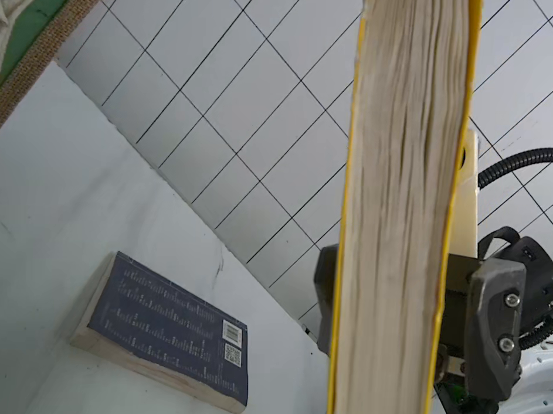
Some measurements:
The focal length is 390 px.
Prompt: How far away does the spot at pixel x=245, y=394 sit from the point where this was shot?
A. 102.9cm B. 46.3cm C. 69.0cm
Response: B

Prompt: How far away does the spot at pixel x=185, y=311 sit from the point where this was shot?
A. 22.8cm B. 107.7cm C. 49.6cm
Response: C

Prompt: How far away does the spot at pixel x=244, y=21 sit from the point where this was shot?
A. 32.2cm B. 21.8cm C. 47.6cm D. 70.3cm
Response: D

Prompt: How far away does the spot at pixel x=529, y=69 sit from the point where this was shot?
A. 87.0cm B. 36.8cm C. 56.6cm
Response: C

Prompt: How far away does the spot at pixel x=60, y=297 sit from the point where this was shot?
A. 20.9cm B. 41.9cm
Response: B

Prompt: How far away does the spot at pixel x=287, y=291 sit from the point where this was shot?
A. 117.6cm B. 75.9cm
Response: B

